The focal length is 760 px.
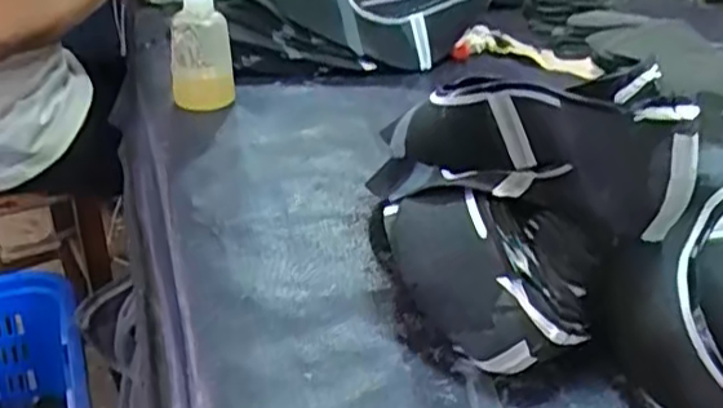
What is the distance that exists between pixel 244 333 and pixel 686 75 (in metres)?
0.69

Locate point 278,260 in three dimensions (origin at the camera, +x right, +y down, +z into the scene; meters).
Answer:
(-0.059, 0.040, 0.540)

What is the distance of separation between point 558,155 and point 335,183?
0.740 ft

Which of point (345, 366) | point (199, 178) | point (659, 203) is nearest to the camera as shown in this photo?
point (659, 203)

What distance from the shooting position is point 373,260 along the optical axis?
0.55 metres

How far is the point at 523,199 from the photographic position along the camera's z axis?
0.47 metres

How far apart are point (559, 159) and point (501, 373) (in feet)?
0.50

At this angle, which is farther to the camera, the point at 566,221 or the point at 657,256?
the point at 566,221

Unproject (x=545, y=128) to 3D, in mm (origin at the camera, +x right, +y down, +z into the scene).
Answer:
(118, -48, 487)

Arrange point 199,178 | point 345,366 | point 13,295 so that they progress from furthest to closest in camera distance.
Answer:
point 13,295 > point 199,178 > point 345,366

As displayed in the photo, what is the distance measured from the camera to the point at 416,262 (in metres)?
0.46

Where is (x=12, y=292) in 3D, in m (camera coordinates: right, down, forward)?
(-0.531, 0.134, 1.152)

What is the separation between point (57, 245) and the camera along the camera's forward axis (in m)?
1.50

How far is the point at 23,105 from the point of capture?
108.4 cm

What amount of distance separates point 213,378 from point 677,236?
0.28 meters

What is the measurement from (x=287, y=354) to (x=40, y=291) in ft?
2.74

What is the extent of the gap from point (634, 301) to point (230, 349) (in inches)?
9.32

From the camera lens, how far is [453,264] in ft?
1.41

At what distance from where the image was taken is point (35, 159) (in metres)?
1.10

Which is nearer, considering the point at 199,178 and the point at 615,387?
the point at 615,387

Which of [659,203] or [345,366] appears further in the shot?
[345,366]

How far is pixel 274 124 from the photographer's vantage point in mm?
766

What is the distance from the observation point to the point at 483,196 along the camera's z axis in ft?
1.53
